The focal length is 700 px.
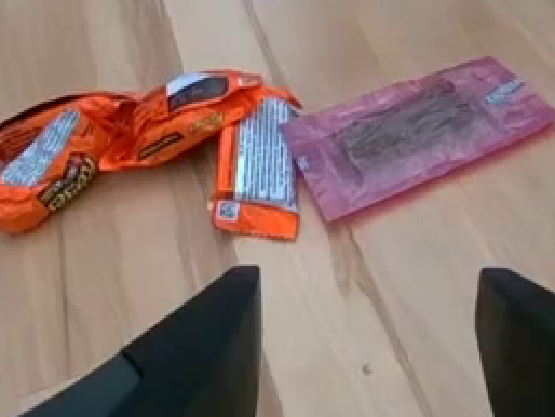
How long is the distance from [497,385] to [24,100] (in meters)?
0.341

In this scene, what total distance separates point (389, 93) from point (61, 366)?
0.184m

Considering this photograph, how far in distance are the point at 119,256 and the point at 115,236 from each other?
0.035 feet

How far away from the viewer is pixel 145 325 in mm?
280

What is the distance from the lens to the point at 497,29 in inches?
13.47

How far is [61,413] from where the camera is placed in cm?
6.3

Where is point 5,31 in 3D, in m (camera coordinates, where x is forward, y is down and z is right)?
(0.429, -0.108, -0.165)

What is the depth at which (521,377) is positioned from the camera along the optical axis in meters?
0.090

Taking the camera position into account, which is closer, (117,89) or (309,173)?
(309,173)

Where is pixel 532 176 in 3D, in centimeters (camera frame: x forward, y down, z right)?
(28.5, -1.4, 10.5)

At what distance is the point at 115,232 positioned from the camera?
31.2cm

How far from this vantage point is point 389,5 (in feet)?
1.217

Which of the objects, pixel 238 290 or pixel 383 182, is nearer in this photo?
pixel 238 290

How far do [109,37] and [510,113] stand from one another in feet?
0.753

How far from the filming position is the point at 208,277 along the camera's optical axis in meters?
0.288

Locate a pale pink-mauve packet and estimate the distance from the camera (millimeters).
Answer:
[417,135], 308 millimeters

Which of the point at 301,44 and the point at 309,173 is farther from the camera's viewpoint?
the point at 301,44

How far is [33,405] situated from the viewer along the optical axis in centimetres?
26.9
